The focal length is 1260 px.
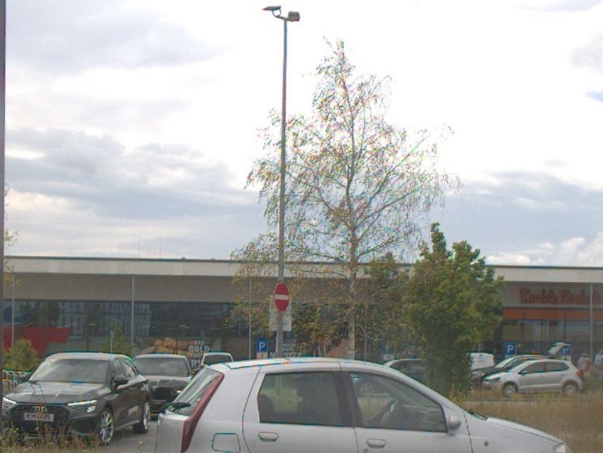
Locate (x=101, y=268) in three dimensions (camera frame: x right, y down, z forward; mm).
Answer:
(-10782, 2115, 67573)

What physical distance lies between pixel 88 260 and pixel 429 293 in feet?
123

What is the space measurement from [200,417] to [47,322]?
62855 millimetres

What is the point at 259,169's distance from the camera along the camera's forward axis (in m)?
28.3

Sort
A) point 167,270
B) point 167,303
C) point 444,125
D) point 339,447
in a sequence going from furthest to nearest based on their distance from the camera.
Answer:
point 167,303, point 167,270, point 444,125, point 339,447

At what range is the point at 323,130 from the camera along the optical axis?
92.5 ft

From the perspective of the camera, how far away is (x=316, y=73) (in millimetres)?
28492

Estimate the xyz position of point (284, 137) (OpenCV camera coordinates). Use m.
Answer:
(-0.47, -2.28, 34.18)

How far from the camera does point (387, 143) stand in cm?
2824

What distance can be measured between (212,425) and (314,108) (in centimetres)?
1774

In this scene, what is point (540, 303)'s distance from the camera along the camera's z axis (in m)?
75.2

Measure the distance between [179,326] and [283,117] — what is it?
1787 inches

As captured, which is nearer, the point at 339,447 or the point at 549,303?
the point at 339,447

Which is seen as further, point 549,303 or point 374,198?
point 549,303

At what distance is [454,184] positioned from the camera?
92.3ft

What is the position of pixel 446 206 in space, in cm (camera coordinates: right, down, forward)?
(323, -42, 2841)

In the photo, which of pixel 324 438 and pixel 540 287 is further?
pixel 540 287

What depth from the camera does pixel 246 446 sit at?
10.2 m

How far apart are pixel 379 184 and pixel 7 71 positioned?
552 inches

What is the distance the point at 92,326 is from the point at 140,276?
14.4ft

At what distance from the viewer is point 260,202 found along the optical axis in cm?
2799

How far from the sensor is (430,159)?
27.8 m

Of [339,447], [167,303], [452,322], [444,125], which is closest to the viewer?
[339,447]
